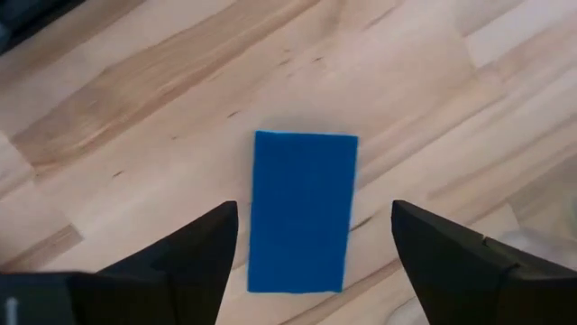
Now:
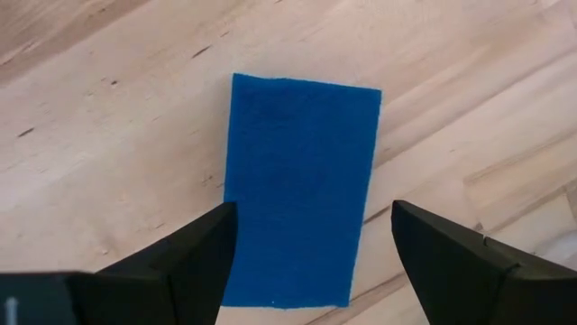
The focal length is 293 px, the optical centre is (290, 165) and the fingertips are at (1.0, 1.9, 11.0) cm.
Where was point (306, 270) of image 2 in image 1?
[308, 265]
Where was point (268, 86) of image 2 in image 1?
[279, 137]
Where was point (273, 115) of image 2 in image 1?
[283, 157]
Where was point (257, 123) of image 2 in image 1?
[272, 162]
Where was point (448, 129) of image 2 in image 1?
[411, 159]
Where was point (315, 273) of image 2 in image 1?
[315, 267]
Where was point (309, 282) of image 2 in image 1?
[311, 274]
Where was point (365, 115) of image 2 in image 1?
[346, 153]
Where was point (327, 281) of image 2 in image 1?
[325, 273]
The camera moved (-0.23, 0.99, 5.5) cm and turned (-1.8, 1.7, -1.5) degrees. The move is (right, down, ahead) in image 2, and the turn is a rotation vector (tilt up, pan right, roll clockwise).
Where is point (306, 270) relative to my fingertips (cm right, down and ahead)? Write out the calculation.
In image 1: (308, 265)
Lens distortion: small
With the camera's turn undone = (308, 265) rotated by (1.8, -1.7, 1.5) degrees = (297, 255)
Shift in y = 255 − 270 = -15 px
Pixels from centre = 255 − 165 = 90 px
Depth = (focal length × move down − pixels from centre × move ahead) ÷ shift = (293 × 0.99 − 90 × 5.5) ÷ (-15) = (290.07 − 495) ÷ (-15) = -204.93 ÷ (-15) = 13.7 cm
Right of the camera = (x − centre x) × depth ÷ focal length = (306 − 290) × 13.7 ÷ 293 = 0.7 cm
Down from the camera = (y − centre y) × depth ÷ focal length = (270 − 165) × 13.7 ÷ 293 = 4.9 cm
Offset = (right, down, depth) − fingertips = (0.7, 4.9, 13.7) − (1.0, 1.9, 11.0) = (-0.3, 3.0, 2.7) cm
Between the fingers? no
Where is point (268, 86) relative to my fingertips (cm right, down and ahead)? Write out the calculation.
In image 1: (279, 137)
Lens distortion: small
With the camera's turn undone = (279, 137) rotated by (1.8, -1.7, 1.5) degrees = (271, 127)
Shift in y = 127 − 86 = 41 px
Pixels from centre = 127 − 165 = -38 px
Depth = (focal length × move down − pixels from centre × move ahead) ÷ shift = (293 × 0.99 − (-38) × 5.5) ÷ 41 = (290.07 − (-209)) ÷ 41 = 499.07 ÷ 41 = 12.2 cm
Right of the camera = (x − centre x) × depth ÷ focal length = (268 − 290) × 12.2 ÷ 293 = -0.9 cm
Down from the camera = (y − centre y) × depth ÷ focal length = (86 − 165) × 12.2 ÷ 293 = -3.3 cm
Offset = (right, down, depth) − fingertips = (-0.9, -3.3, 12.2) − (1.0, 1.9, 11.0) = (-1.9, -5.2, 1.2) cm
Between the fingers? no
